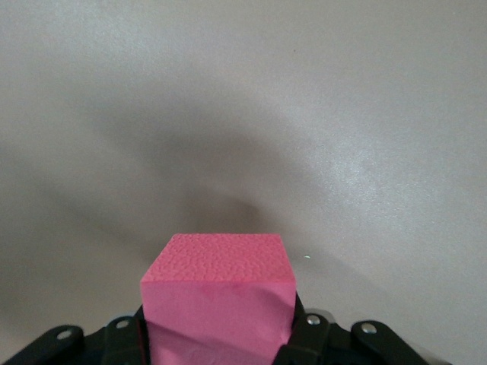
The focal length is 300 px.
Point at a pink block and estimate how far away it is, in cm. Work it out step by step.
Pixel: (218, 292)
Opposite edges: (142, 299), (294, 299)
Size in the image = 294 - 142 = 152 px
Real size ~ 5.9 cm
Distance from the camera = focal length * real size / size in the image = 300 * 5.9 / 152 = 11.6 cm
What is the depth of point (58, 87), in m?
0.227
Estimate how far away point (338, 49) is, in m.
0.200
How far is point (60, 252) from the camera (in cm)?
24.3
